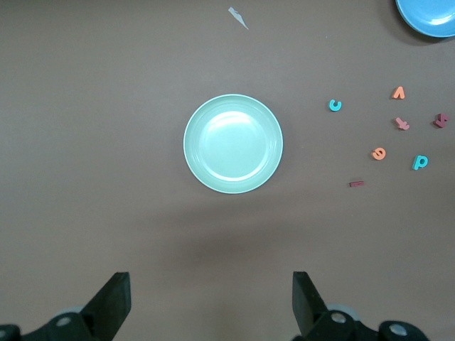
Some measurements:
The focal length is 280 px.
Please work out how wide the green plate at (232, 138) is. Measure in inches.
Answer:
approximately 7.7 inches
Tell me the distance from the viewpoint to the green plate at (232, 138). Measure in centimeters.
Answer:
approximately 56.3 centimeters
